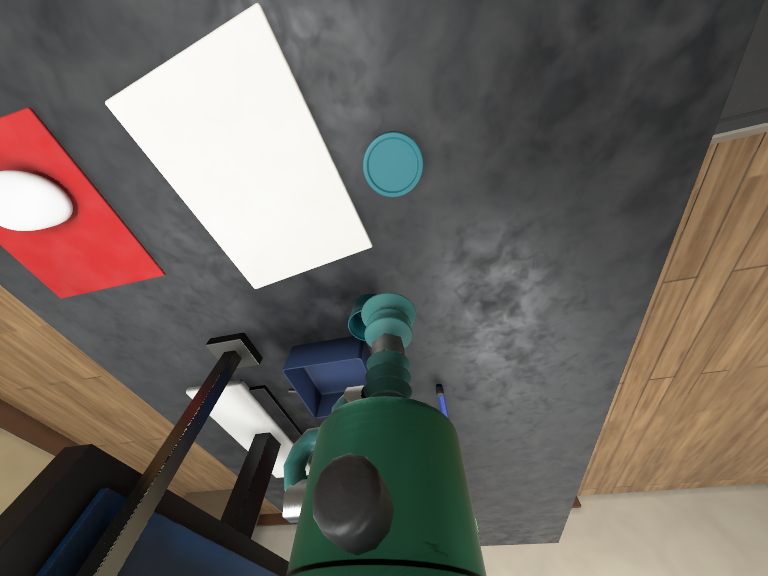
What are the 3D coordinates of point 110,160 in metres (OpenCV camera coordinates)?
(-0.328, -0.153, 0.327)

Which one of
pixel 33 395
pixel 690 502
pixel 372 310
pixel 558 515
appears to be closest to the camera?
pixel 372 310

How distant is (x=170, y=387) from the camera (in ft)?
1.903

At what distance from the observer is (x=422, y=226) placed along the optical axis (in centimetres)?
36.6

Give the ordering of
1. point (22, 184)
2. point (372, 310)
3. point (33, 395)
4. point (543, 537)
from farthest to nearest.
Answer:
point (33, 395) > point (543, 537) > point (22, 184) > point (372, 310)

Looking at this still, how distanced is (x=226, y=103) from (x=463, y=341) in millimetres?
466

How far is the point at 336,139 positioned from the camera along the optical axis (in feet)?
1.015

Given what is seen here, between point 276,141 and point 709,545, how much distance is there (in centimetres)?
407.5

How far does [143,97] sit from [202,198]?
0.107 metres

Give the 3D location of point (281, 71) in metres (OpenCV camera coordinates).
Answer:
(-0.102, -0.215, 0.270)

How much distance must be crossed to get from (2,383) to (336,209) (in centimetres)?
298.3

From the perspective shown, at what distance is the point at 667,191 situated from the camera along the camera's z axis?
1.096 ft

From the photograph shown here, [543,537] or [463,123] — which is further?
[543,537]

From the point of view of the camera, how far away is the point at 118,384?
1802 mm

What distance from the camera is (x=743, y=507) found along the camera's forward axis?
7.720 feet

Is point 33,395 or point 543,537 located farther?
point 33,395

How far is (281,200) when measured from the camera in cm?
34.3

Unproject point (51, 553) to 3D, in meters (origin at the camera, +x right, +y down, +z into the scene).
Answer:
(-0.323, 0.258, 0.265)

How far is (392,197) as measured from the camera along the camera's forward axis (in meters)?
0.345

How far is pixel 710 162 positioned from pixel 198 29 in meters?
1.547

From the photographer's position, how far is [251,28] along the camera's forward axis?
253 mm

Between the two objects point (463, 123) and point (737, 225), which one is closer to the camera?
point (463, 123)

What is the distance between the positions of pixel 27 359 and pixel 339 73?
104.17 inches
